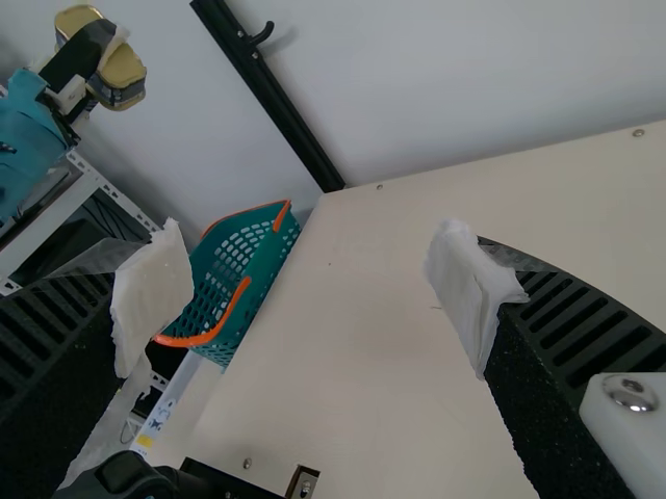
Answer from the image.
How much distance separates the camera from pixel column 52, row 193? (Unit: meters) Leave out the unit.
1.134
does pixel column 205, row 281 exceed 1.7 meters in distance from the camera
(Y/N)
N
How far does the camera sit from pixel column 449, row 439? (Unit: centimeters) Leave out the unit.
44.6
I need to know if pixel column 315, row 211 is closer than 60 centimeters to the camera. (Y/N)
N
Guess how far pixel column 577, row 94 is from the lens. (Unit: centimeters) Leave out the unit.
64.0
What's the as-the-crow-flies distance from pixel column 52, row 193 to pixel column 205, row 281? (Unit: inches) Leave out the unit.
21.0
